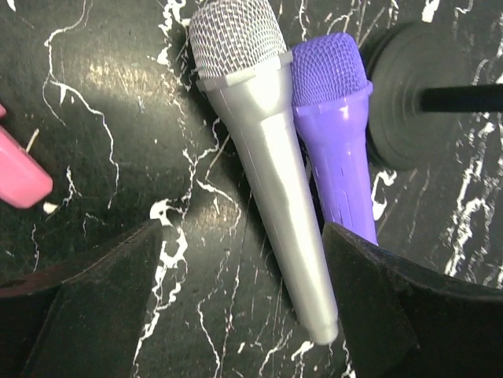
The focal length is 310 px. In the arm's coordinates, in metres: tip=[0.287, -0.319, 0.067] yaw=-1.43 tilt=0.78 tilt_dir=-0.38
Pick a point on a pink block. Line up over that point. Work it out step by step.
Pink block: pixel (25, 183)
Spot straight below the gripper: (207, 205)
Error right in the picture ≈ -0.089 m
Error up in the picture ≈ 0.025 m
Picture right, in the arm's axes = (cos(yaw), sin(yaw)) = (cos(-1.43), sin(-1.43)) = (0.140, -0.990)
Picture up, in the arm's axes = (-sin(yaw), cos(yaw)) = (0.990, 0.140)
Move = error right × picture right + error up × picture up = -0.089 × (0.140, -0.990) + 0.025 × (0.990, 0.140) = (0.012, 0.092) m
Target = tip + move = (0.287, -0.319) + (0.012, 0.092) = (0.299, -0.227) m
Length of the move = √(0.012² + 0.092²) = 0.093 m
Lined up before moving (within 0.02 m)? 0.093 ≥ 0.02, so no
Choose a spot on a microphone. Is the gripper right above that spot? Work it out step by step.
Microphone: pixel (241, 57)
Spot straight below the gripper: (207, 205)
Error right in the picture ≈ 0.001 m
Error up in the picture ≈ 0.079 m
Picture right, in the arm's axes = (cos(yaw), sin(yaw)) = (cos(-1.43), sin(-1.43)) = (0.140, -0.990)
Picture up, in the arm's axes = (-sin(yaw), cos(yaw)) = (0.990, 0.140)
Move = error right × picture right + error up × picture up = 0.001 × (0.140, -0.990) + 0.079 × (0.990, 0.140) = (0.078, 0.010) m
Target = tip + move = (0.287, -0.319) + (0.078, 0.010) = (0.365, -0.309) m
Length of the move = √(0.078² + 0.010²) = 0.079 m
Lined up (within 0.02 m)? 0.079 ≥ 0.02, so no
